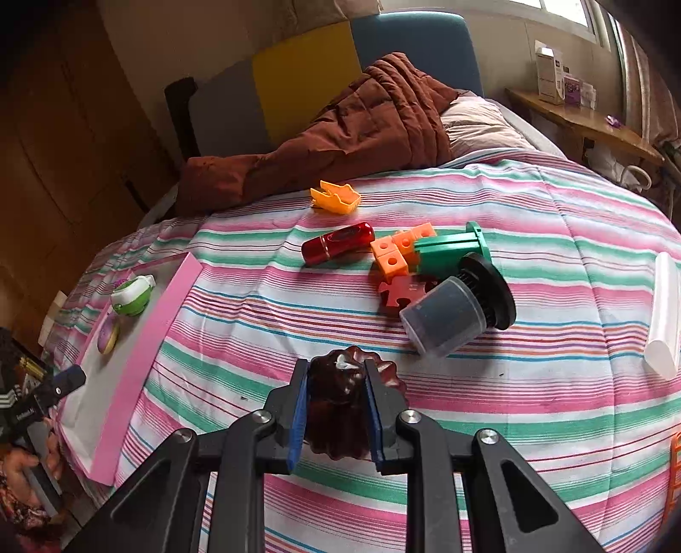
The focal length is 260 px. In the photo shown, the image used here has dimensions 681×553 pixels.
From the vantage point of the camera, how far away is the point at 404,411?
0.078 metres

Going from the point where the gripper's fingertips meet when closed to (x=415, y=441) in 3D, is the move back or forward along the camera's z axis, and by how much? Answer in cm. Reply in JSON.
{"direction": "back", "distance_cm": 6.1}

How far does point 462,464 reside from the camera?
0.062 metres

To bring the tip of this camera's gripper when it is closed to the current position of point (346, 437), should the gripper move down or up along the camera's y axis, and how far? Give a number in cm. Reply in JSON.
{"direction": "down", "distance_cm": 3.2}

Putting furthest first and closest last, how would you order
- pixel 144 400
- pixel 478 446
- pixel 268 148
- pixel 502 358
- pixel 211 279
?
pixel 268 148, pixel 211 279, pixel 144 400, pixel 502 358, pixel 478 446

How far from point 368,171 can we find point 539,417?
0.352 metres

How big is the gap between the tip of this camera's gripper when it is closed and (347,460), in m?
0.066

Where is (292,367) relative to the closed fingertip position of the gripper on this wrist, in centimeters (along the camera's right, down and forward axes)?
(-3.4, 1.8, 6.6)

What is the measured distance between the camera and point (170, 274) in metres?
0.322

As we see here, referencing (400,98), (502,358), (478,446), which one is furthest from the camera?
(400,98)

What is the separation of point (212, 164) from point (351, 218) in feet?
0.906

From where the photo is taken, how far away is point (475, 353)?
0.161 metres

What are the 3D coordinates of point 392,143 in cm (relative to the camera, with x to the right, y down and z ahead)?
(8.2, -21.7, 31.9)

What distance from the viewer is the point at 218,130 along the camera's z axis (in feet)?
2.714

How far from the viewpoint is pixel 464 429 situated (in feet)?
0.432

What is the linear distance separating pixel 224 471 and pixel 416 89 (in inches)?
20.76

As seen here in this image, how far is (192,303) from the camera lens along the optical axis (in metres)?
0.270

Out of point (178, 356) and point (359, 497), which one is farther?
point (178, 356)

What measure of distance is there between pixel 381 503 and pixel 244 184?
43.6 cm

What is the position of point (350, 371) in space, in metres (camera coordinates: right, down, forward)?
(0.007, 0.032, 0.111)

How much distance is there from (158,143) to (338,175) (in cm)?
152.0

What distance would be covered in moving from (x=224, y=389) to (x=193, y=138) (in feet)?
3.928

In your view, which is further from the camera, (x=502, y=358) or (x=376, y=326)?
(x=376, y=326)

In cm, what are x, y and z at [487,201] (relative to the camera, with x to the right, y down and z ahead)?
(17.3, -10.8, 24.5)

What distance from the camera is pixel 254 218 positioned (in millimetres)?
361

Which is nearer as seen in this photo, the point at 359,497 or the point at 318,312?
the point at 359,497

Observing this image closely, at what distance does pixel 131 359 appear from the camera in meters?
0.198
